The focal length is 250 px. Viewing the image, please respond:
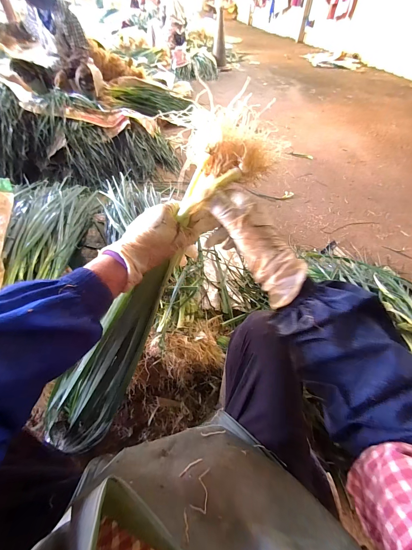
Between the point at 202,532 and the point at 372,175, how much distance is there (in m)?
2.19

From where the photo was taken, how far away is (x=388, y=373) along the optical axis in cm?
25.5

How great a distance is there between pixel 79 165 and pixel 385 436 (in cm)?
183.1

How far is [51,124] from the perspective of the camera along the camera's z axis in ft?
5.00

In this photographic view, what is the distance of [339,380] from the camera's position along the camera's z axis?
0.937ft

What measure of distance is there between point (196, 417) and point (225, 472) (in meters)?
0.58

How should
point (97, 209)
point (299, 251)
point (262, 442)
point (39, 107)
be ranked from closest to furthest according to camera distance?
point (262, 442) → point (97, 209) → point (299, 251) → point (39, 107)

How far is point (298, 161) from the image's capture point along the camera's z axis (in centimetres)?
193.5

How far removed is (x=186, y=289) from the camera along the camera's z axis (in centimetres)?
74.7

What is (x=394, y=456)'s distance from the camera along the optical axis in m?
0.21

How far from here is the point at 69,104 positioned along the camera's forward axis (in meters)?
1.67

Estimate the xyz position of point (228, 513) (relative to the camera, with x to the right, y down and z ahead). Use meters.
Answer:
(0.018, 0.184, 0.195)

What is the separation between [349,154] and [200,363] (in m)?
2.17

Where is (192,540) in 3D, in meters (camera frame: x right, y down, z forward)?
(-0.010, 0.187, 0.179)

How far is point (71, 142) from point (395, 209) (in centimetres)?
200.6

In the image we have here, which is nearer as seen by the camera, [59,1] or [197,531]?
[197,531]

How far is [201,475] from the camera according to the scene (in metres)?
0.23

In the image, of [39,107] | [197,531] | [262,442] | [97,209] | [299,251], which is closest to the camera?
[197,531]

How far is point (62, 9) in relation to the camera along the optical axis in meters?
1.91

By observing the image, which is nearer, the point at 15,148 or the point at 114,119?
the point at 15,148

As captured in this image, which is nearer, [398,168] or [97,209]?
[97,209]

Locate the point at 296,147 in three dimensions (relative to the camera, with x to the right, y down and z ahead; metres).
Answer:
(0.757, -1.056, 2.103)

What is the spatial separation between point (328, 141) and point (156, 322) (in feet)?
7.60
